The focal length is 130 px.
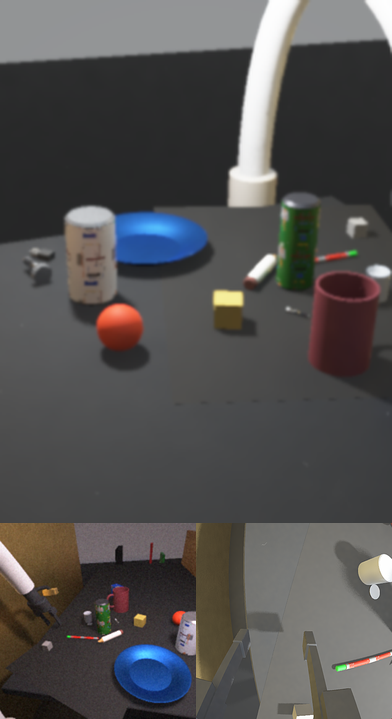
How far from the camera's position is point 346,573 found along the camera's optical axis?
14.7 cm

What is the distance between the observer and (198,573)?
342 millimetres

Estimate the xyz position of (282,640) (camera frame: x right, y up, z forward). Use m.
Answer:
(-0.013, -0.022, 0.145)

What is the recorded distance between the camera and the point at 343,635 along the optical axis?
0.515 feet

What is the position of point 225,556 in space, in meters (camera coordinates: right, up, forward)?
(-0.384, 0.371, 0.592)

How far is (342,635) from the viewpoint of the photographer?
157mm

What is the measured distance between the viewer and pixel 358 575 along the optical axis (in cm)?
14.9

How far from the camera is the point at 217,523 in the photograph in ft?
1.366

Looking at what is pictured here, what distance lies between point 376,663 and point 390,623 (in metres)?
0.070

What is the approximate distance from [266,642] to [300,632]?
41 millimetres

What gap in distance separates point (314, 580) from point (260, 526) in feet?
0.314

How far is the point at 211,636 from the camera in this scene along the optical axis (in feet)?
1.442

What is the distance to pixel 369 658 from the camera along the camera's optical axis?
0.541ft

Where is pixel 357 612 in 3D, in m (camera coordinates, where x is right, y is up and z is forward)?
(0.085, 0.012, 0.157)

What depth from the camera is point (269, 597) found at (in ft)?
0.450

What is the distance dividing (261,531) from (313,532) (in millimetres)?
64
